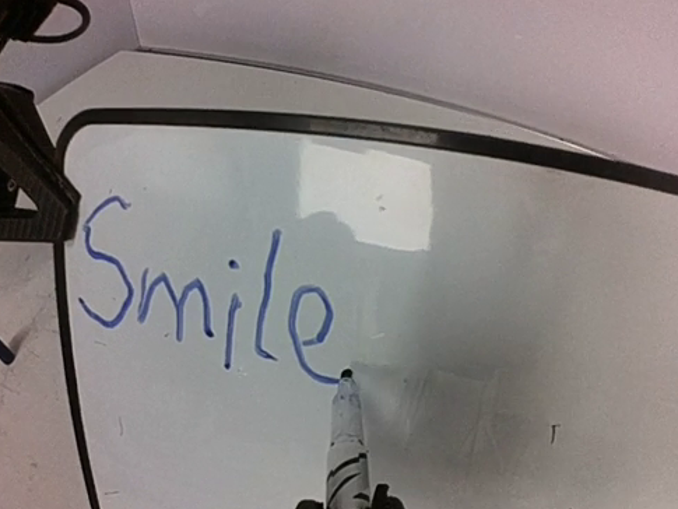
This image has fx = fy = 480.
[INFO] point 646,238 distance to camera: 12.1 cm
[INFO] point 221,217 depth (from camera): 15.0 cm
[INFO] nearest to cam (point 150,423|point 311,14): point 150,423
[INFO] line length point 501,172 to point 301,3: 53.5 cm
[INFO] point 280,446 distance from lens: 16.3 cm
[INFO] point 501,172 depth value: 12.8 cm
